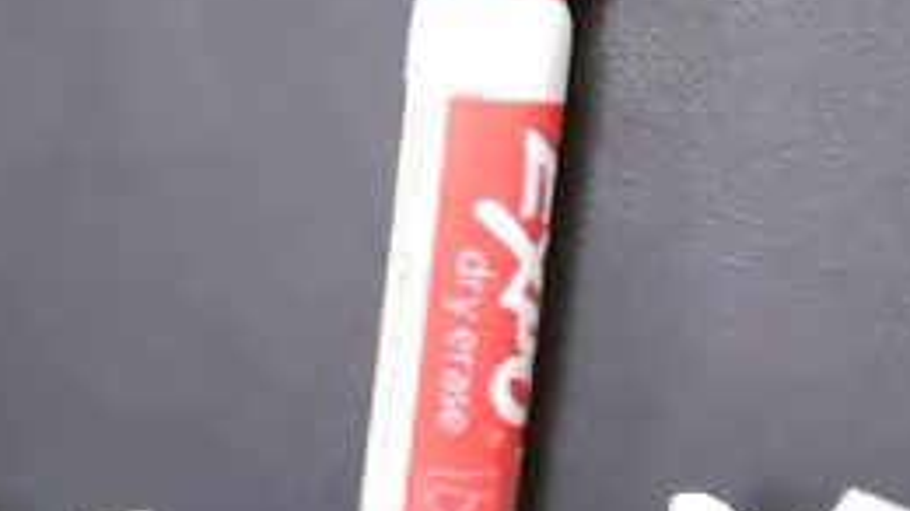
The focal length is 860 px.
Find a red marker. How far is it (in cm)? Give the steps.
Pixel: (463, 348)
Endpoints: (392, 229), (549, 245)
Size in the image = √((549 − 392)² + (245 − 229)²) = 158 px
Physical size ≈ 2.2 cm
Depth = focal length × physical size / size in the image = 860 × 2.2 / 158 = 12.0 cm
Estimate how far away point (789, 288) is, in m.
0.12
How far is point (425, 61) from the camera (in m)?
0.12
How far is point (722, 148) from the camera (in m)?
0.12
